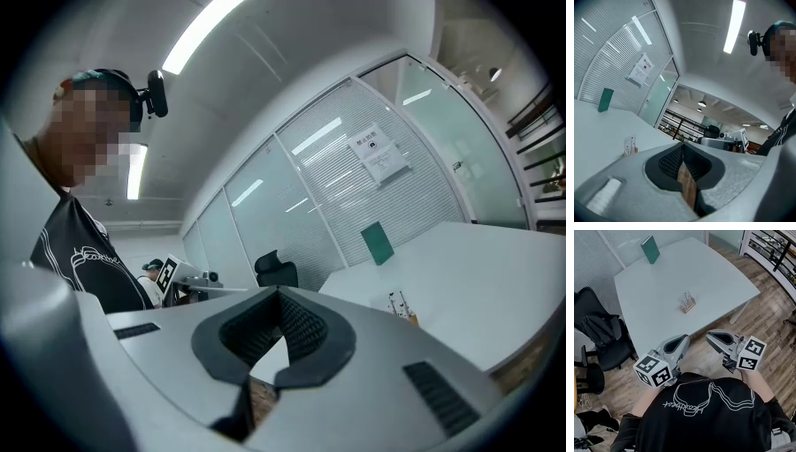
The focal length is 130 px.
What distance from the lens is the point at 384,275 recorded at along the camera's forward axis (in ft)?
1.902

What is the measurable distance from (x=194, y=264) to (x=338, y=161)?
3.408 m

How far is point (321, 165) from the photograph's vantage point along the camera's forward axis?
117.2 cm

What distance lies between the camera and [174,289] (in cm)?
15.2

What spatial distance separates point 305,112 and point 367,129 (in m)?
0.718

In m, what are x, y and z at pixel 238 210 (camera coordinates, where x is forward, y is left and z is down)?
(1.802, 0.600, -0.173)

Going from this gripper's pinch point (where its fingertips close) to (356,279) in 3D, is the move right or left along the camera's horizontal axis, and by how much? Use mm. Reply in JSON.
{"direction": "right", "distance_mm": 481}

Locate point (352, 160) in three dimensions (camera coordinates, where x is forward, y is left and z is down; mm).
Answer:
(1017, -618, -539)

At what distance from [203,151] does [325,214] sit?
2908 mm

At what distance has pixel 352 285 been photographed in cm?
71.0

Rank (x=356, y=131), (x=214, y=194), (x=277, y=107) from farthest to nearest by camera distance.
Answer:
(x=214, y=194), (x=277, y=107), (x=356, y=131)

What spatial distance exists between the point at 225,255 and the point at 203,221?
3.056ft

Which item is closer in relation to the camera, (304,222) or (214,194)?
(304,222)

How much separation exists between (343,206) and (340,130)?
725 millimetres

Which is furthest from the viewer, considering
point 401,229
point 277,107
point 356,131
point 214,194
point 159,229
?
point 159,229

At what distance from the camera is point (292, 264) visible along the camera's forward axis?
43.67 inches

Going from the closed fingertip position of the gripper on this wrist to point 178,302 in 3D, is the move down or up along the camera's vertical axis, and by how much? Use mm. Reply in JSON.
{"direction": "down", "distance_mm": 67}

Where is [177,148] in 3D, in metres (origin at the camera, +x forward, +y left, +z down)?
(2.116, 2.143, -1.533)

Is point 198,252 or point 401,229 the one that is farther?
point 198,252

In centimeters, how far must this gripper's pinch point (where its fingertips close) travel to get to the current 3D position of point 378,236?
93.6

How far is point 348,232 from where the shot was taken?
1059mm

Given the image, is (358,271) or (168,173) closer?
(358,271)

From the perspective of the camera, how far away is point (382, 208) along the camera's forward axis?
0.905 m

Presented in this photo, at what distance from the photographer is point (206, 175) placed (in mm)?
2336

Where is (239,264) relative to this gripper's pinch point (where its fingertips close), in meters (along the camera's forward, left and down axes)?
(1.711, 0.598, 0.558)

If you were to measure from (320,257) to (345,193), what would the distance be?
2.047ft

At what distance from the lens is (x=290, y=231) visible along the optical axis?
136.6 cm
